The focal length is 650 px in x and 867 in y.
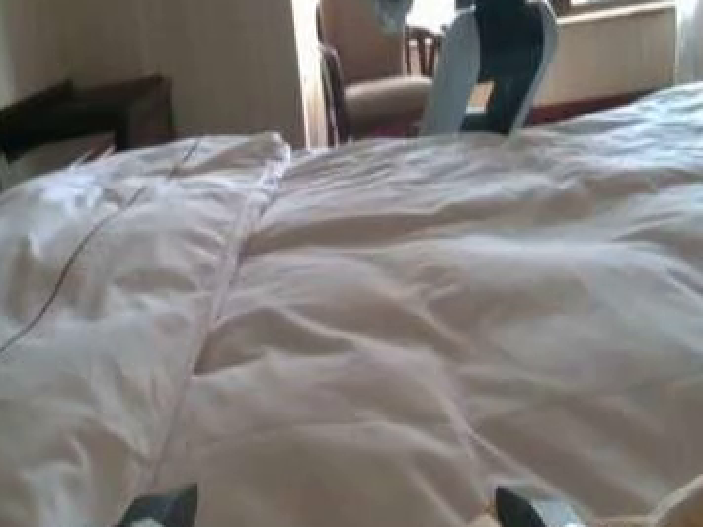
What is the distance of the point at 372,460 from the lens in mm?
477

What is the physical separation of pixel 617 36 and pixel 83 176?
3777 mm

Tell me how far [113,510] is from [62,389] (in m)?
0.105

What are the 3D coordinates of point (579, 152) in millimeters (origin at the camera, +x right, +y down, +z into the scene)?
(400, -146, 1161)

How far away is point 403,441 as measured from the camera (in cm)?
49.3

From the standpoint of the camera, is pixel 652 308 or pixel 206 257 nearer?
pixel 652 308

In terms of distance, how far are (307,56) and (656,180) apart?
2.474 meters

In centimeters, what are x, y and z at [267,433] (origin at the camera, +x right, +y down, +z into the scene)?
(-6.8, 10.2, 51.1)

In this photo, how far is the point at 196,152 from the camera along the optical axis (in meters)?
1.295

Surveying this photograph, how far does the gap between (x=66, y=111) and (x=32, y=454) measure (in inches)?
89.54

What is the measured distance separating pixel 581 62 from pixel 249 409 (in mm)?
4016

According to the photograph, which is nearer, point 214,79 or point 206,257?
point 206,257

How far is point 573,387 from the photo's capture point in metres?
0.541

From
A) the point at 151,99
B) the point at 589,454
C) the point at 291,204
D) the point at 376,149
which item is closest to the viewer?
the point at 589,454

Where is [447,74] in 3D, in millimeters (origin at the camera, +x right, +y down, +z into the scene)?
(242, -364, 1675)

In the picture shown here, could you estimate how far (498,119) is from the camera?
176.6 centimetres

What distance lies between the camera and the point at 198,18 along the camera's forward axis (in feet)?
10.113

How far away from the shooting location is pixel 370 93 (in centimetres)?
318.2

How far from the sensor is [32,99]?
264.8 centimetres

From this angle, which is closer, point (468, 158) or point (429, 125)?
point (468, 158)

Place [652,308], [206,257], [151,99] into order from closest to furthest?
1. [652,308]
2. [206,257]
3. [151,99]

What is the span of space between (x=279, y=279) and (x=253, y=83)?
2468 mm

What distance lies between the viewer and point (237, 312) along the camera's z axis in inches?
28.42
